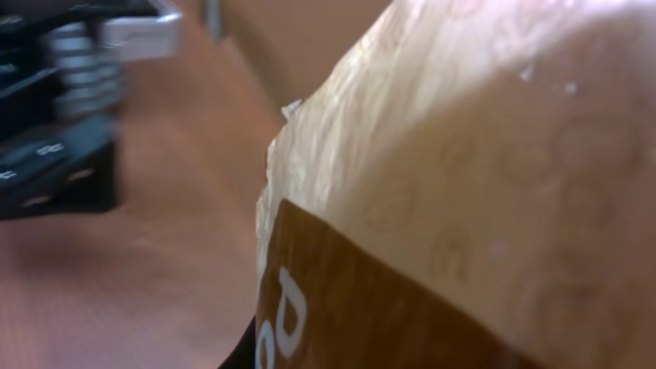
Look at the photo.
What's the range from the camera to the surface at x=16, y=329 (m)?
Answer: roughly 0.307 m
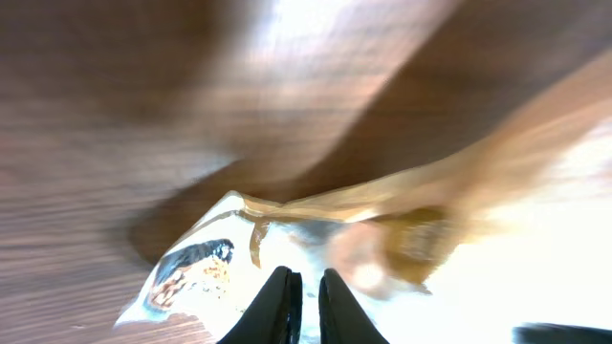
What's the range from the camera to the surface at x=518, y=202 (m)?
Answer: roughly 0.155 m
